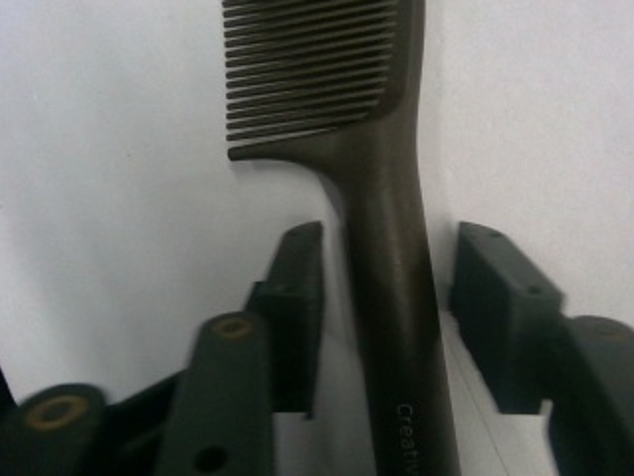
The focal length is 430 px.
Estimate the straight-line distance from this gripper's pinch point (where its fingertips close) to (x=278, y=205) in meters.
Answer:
0.03

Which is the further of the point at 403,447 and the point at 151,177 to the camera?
the point at 151,177

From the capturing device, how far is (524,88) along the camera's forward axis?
0.350 ft

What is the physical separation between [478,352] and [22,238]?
0.12m

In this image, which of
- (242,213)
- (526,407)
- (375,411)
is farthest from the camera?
(242,213)

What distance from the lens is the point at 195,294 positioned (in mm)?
114

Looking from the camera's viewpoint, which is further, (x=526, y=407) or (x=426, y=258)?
(x=426, y=258)

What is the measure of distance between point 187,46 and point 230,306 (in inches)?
2.71

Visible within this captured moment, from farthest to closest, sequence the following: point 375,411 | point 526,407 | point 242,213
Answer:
1. point 242,213
2. point 375,411
3. point 526,407

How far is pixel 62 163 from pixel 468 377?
0.392 ft

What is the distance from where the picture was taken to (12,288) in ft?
0.39

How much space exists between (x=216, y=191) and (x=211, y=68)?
3.2cm

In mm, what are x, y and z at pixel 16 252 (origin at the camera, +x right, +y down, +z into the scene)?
(-79, 4, 119)

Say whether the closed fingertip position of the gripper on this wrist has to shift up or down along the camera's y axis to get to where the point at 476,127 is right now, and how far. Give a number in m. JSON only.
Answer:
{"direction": "up", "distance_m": 0.035}

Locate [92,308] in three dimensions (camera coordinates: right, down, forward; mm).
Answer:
(-59, 18, 117)

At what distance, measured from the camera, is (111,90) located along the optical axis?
0.384 ft

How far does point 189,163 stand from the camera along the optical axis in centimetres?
11.5

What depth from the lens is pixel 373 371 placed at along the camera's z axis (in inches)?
3.68

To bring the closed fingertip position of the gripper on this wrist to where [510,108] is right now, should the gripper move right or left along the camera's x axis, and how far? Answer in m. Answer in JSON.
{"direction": "right", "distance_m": 0.032}

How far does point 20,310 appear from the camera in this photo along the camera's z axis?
0.12 meters

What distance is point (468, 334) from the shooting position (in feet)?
0.28

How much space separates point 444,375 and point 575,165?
63 millimetres

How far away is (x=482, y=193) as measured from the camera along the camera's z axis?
10.7cm

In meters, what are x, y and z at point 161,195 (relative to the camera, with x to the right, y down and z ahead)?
(-0.040, -0.011, 0.115)

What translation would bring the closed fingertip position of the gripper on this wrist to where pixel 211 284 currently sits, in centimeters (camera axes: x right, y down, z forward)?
(-4.5, 0.6, 0.3)

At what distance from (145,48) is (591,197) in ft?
0.40
